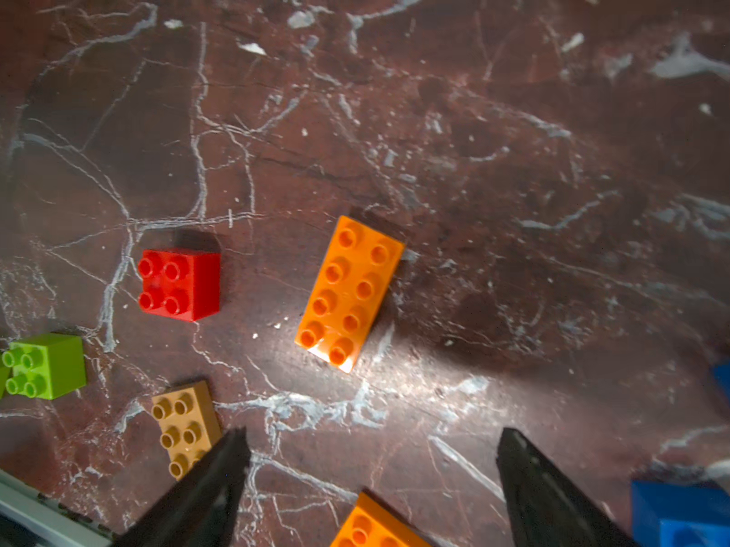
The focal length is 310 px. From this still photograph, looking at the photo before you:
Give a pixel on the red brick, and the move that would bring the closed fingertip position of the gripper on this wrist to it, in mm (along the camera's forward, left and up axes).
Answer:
(178, 285), offset (62, 97, 44)

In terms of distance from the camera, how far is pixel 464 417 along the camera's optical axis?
14.6cm

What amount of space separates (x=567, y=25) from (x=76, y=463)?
369mm

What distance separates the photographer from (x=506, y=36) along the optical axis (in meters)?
0.123

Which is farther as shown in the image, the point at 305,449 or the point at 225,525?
the point at 305,449

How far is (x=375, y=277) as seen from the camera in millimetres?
139

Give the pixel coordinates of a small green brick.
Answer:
(44, 365)

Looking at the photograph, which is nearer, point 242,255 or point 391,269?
point 391,269

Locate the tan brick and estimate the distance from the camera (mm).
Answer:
(184, 426), 179 mm

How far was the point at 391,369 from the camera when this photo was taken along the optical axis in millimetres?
153

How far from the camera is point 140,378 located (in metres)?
0.197

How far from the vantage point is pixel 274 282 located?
0.164 meters

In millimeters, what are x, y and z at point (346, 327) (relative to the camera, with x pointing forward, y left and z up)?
(142, 8, -23)

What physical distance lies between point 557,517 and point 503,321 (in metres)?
0.079

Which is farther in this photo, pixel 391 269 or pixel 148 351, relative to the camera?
pixel 148 351

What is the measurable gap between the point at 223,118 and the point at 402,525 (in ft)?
0.713

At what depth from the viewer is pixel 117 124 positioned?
0.588 feet

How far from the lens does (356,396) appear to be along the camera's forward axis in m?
0.160

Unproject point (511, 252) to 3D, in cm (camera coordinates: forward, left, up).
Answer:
(13.2, -6.4, 0.9)

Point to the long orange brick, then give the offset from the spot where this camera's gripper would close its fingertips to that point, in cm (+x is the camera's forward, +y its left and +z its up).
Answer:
(348, 294), offset (4.7, 1.0, 4.0)

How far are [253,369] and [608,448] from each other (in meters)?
0.174
